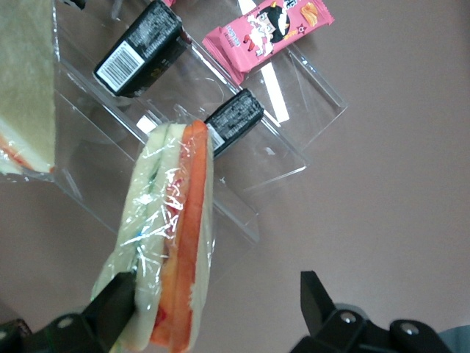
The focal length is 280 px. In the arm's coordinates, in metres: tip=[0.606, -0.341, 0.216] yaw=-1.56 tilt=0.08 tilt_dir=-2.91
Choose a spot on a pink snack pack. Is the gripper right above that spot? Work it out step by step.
Pink snack pack: pixel (247, 42)
Where the gripper would land: (228, 181)
Gap right in the image ≈ 0.025 m
Gap up in the image ≈ 0.157 m
Image right, in the arm's axes = (cos(yaw), sin(yaw)) = (cos(-1.56), sin(-1.56)) = (0.011, -1.000)
Image up, in the arm's axes = (-sin(yaw), cos(yaw)) = (1.000, 0.011)
Move = gap right × image right + gap up × image up = 0.025 × (0.011, -1.000) + 0.157 × (1.000, 0.011) = (0.157, -0.023) m
New position = tip + move = (0.606, -0.341) + (0.157, -0.023) = (0.763, -0.364) m
Distance to move = √(0.157² + (-0.023)²) = 0.159 m
Lined up (within 0.02 m)? 0.159 ≥ 0.02, so no
